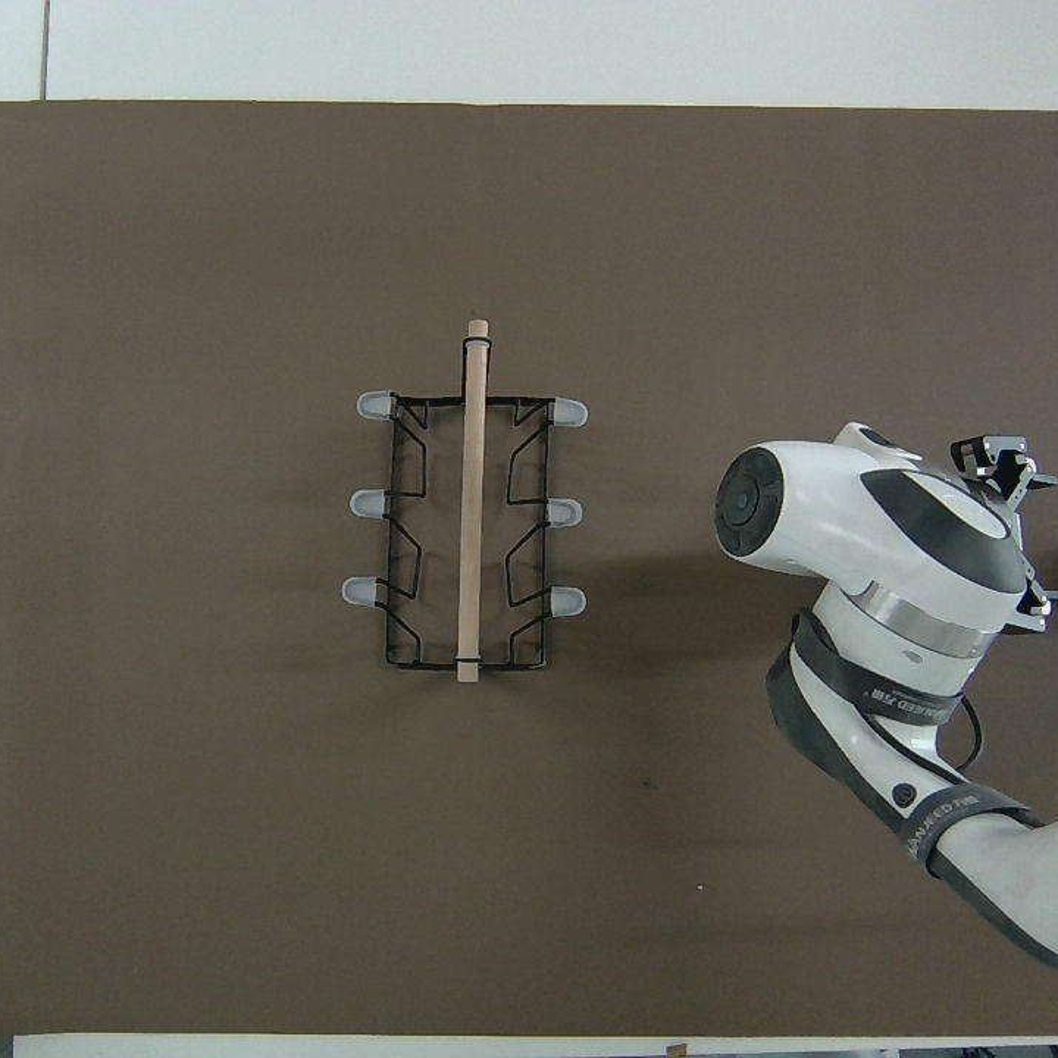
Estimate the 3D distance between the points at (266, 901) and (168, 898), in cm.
8.0
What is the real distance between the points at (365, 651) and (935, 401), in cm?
53.7
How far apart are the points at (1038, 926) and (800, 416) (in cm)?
49.9
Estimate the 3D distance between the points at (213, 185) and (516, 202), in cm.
26.9
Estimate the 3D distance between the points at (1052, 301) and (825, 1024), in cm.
64.3
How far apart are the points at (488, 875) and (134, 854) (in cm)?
29.2
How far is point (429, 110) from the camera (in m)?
0.896
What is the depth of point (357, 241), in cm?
88.8
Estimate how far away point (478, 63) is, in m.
0.914
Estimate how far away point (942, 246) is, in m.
0.886
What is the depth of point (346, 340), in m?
0.879
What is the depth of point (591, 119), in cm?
89.6
